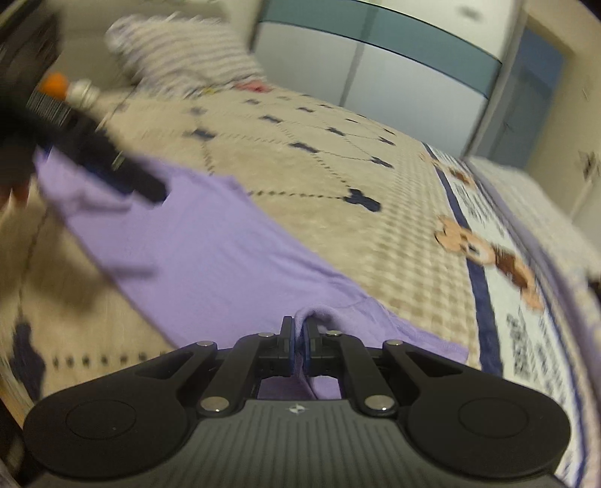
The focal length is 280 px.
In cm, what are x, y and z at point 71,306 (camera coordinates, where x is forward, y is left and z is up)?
(15.3, 16.4, -3.7)

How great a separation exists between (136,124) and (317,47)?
63.39 inches

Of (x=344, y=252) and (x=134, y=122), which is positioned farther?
(x=134, y=122)

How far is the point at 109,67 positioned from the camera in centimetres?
60.5

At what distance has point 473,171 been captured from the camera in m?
1.020

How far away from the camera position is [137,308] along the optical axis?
17.1 cm

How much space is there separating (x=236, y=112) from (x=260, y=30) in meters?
1.523

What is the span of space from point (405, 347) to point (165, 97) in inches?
35.78

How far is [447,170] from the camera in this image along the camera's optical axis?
2.771 ft

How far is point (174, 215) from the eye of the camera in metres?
0.253

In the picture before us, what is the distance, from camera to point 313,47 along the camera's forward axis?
151.1 centimetres

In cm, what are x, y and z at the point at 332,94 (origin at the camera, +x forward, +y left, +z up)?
(165.4, -24.0, 107.9)

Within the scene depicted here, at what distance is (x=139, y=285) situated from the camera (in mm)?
184

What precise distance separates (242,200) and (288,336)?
0.224 metres

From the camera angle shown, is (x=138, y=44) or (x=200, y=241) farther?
(x=138, y=44)

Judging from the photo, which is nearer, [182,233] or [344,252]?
[182,233]

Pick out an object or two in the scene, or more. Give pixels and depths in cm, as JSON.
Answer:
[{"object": "wardrobe", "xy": [376, 64], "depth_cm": 144.3}, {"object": "checked pillow", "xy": [180, 56], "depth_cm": 72.0}]

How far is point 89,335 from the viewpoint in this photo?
0.145 meters
